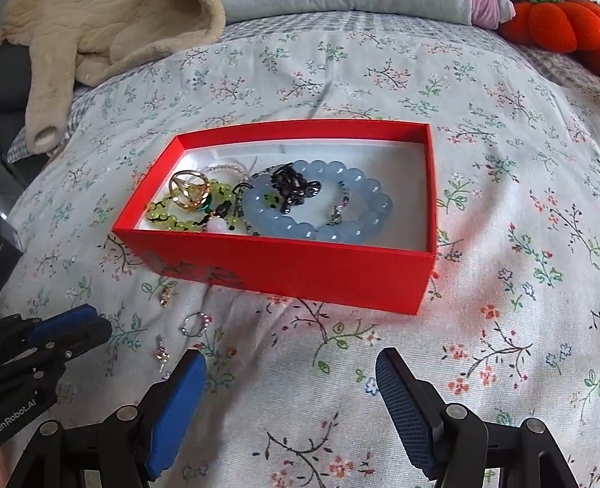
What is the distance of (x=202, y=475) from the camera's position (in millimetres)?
109

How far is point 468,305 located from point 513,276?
0.039 meters

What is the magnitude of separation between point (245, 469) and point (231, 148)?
7.65 inches

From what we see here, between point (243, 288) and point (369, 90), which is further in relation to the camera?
point (369, 90)

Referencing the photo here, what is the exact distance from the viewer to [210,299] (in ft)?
0.587

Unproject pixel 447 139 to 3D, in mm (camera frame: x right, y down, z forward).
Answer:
(126, -93, 223)

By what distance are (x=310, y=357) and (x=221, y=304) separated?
6.7cm

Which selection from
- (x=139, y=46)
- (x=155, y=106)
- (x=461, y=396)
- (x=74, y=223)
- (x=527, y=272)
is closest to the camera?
(x=461, y=396)

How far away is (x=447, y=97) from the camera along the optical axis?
290mm

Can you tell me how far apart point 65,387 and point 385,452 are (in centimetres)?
22.1

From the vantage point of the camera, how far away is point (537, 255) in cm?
15.1

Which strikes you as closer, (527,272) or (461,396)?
(461,396)

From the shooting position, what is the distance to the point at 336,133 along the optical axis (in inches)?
6.79

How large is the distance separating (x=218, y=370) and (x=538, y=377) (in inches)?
7.12

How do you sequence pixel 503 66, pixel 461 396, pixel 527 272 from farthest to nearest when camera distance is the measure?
pixel 503 66 → pixel 527 272 → pixel 461 396

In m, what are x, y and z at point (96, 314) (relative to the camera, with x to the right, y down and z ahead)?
(-0.146, 0.047, 0.172)

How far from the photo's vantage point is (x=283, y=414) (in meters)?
0.126

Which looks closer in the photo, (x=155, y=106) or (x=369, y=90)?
(x=369, y=90)

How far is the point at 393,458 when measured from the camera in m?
0.105

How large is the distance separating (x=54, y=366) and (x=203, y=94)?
41.0 cm

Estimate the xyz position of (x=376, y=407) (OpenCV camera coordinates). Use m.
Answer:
(0.037, 0.077, 0.122)

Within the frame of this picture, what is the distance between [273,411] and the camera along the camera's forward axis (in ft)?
0.417

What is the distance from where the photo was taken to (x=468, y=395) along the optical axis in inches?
4.57
